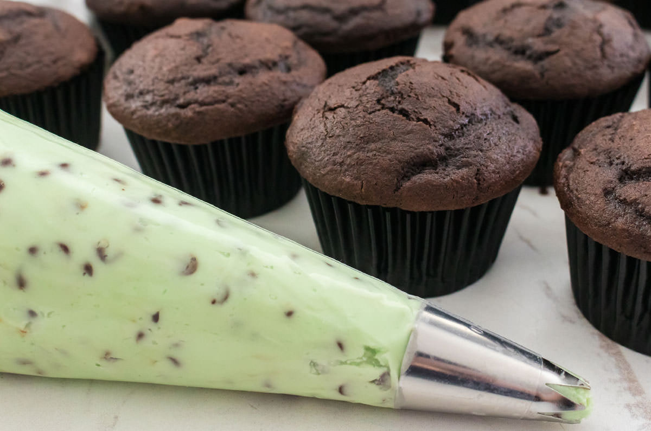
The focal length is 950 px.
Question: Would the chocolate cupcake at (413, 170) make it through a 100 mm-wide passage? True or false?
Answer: True

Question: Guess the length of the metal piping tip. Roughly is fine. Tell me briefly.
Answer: Probably 47 mm.

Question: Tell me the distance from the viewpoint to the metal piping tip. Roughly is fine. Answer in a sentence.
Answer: I'd estimate 231 mm.

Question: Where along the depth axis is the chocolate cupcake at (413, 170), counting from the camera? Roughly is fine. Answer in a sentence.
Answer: I'd estimate 261 mm.

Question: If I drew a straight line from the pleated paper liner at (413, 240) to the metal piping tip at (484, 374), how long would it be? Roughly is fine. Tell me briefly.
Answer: ~56 mm

